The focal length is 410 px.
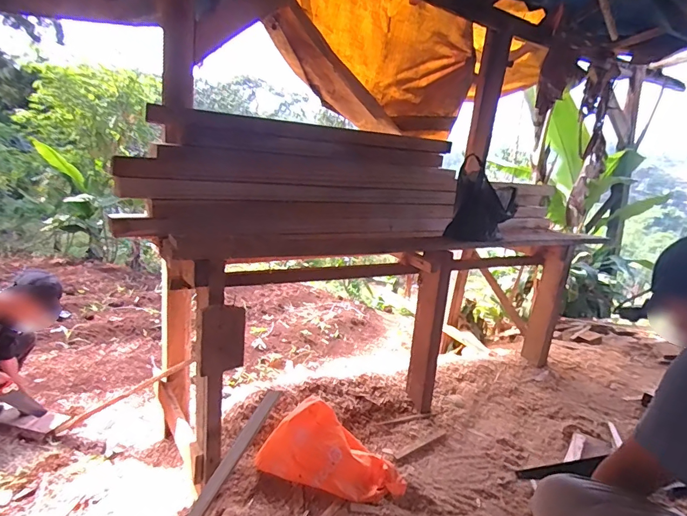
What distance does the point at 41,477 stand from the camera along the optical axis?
1704mm

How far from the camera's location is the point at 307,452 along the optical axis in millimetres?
1265

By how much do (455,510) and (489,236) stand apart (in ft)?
3.106

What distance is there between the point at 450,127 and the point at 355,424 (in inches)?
63.62

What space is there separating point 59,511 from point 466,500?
1.339 m

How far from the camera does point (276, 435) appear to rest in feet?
4.197

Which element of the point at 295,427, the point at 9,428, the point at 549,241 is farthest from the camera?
the point at 9,428

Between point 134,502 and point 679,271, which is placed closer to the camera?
point 679,271

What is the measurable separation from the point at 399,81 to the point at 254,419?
1.872 metres

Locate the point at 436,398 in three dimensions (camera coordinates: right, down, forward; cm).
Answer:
(40.3, 61.0, 180.6)

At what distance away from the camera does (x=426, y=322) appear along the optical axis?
1634 millimetres

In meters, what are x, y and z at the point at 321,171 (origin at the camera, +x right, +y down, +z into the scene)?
(-0.081, -0.321, 1.544)

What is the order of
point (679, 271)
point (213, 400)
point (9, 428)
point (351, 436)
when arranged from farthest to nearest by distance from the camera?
1. point (9, 428)
2. point (351, 436)
3. point (213, 400)
4. point (679, 271)

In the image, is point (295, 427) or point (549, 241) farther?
point (549, 241)

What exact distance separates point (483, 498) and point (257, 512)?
69.0 cm

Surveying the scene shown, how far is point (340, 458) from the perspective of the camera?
49.83 inches

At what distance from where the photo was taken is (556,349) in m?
2.357

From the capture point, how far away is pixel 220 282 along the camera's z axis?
3.713ft

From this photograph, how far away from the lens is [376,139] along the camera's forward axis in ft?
5.848

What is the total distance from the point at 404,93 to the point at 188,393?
185.6cm

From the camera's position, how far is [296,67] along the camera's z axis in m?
1.877

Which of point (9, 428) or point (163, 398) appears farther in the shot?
point (9, 428)

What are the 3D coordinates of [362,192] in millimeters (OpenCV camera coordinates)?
(77, -261, 1663)
